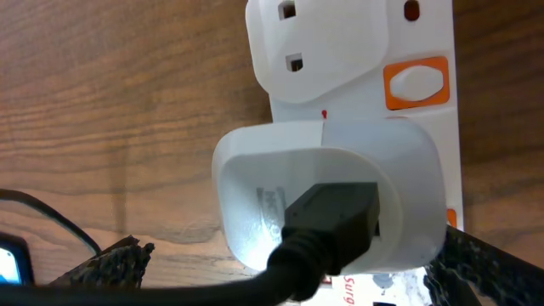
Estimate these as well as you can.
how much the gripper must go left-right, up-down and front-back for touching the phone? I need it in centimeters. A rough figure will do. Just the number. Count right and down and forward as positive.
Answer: -21, +11, +10
